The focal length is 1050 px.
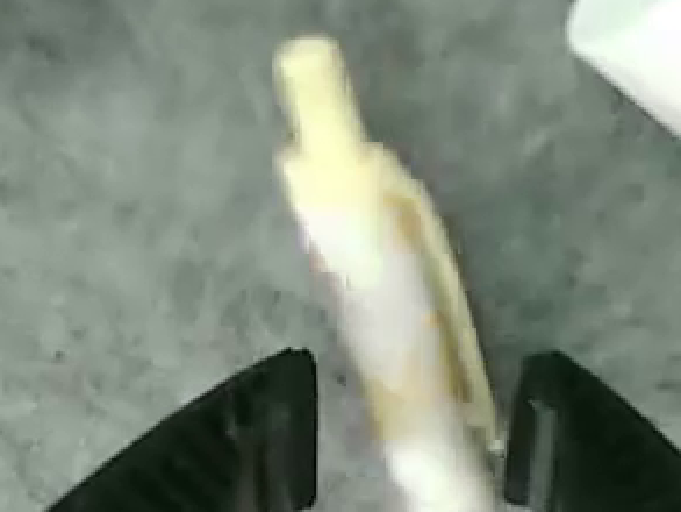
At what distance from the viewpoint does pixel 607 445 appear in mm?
109

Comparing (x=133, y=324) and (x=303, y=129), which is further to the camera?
(x=133, y=324)

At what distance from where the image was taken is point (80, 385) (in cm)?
13.5

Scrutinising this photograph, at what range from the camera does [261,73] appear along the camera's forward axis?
0.106 m

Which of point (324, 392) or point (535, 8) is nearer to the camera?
point (535, 8)

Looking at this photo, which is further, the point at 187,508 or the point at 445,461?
the point at 445,461

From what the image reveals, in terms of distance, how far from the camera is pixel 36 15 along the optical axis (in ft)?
0.347

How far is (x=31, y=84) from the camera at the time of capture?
0.110m

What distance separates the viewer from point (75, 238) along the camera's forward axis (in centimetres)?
12.2

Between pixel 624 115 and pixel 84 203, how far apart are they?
0.059 meters

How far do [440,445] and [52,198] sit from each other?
53mm

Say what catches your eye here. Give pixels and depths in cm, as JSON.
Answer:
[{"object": "cream pen", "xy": [398, 336], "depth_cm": 11.6}]

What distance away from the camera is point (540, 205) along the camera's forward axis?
0.359ft

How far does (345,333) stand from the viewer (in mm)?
121

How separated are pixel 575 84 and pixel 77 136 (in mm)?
53

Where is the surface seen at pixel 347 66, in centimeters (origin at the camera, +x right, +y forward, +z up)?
(0.1, 10.4, 1.9)

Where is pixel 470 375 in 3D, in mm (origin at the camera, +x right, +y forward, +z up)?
(15, 122, -14)
